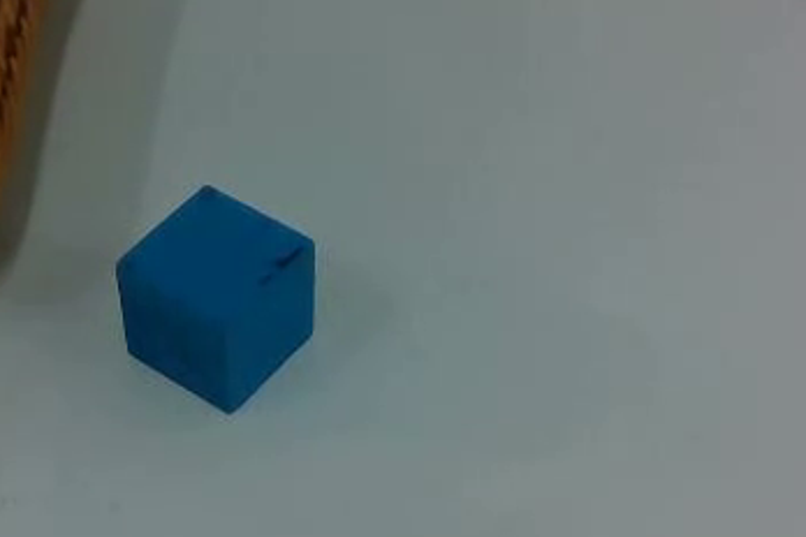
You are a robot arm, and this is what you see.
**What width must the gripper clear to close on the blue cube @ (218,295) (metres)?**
0.072 metres

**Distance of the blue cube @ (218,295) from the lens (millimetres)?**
468 millimetres

